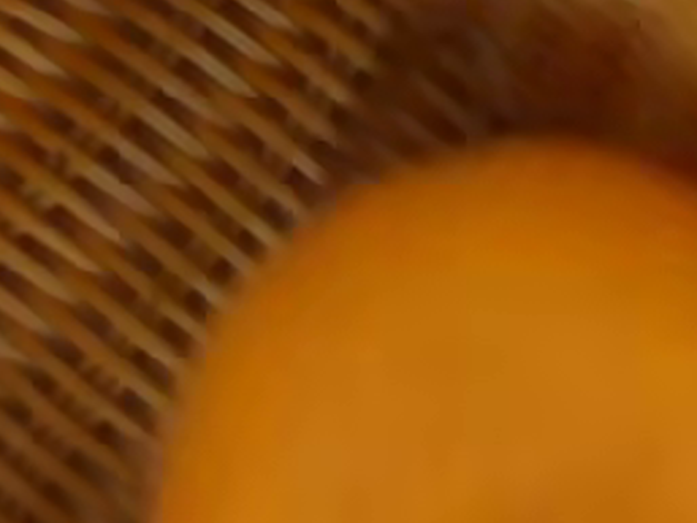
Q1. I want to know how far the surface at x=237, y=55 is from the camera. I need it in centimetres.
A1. ~23.2 cm.

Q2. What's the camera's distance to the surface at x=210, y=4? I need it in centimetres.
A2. ~23.2 cm.

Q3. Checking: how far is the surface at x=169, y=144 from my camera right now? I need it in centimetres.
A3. ~23.3 cm.

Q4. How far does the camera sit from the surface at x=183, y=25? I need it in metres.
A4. ~0.233 m.

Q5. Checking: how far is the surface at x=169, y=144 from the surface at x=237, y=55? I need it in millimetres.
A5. ~16 mm.

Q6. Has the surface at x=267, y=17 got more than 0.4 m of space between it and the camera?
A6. No.

